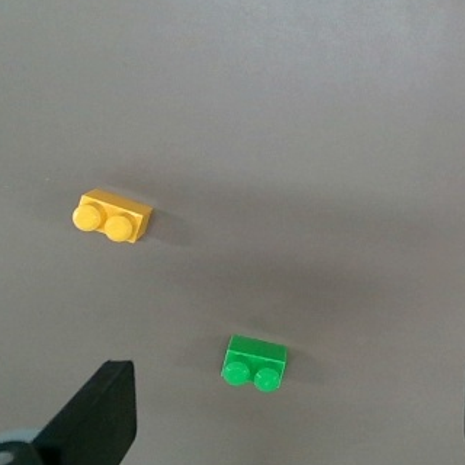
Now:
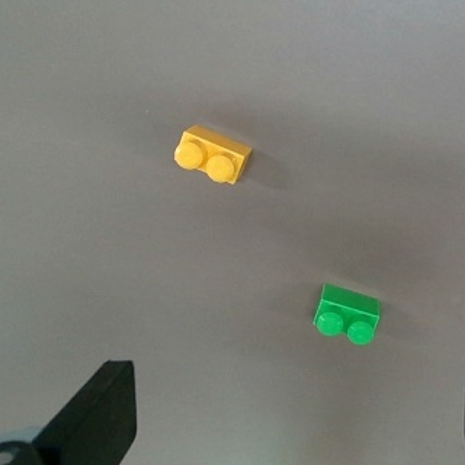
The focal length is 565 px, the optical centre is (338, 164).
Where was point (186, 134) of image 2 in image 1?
[85, 197]
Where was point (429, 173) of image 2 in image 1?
[323, 220]
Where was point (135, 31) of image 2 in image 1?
[32, 102]
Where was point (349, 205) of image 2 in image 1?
[250, 256]
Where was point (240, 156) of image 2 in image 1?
[139, 215]
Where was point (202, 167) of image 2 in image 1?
[101, 228]
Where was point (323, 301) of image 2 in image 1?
[229, 352]
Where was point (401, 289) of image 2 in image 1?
[307, 334]
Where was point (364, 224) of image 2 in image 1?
[265, 273]
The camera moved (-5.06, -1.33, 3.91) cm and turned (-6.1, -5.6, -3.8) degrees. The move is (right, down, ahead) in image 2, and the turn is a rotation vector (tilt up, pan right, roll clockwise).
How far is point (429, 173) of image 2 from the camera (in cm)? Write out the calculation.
In image 1: (323, 220)
Lens distortion: small
With the camera's turn undone = (323, 220) rotated by (6.1, 5.6, 3.8) degrees = (377, 160)
Shift in x = 377 - 429 = -52 px
Pixels from centre = 377 - 338 = 39 px
Depth = (focal length * move right - pixels from centre * move ahead) / shift = (565 * (-5.06) - 39 * 3.91) / (-52) = (-2858.9 - 152.49) / (-52) = -3011.39 / (-52) = 57.9 cm
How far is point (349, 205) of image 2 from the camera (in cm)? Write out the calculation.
In image 1: (250, 256)
Lens distortion: small
With the camera's turn undone = (250, 256) rotated by (6.1, 5.6, 3.8) degrees = (303, 190)
Shift in x = 303 - 349 = -46 px
Pixels from centre = 303 - 338 = -35 px
Depth = (focal length * move right - pixels from centre * move ahead) / shift = (565 * (-5.06) - (-35) * 3.91) / (-46) = (-2858.9 - (-136.85)) / (-46) = -2722.05 / (-46) = 59.2 cm
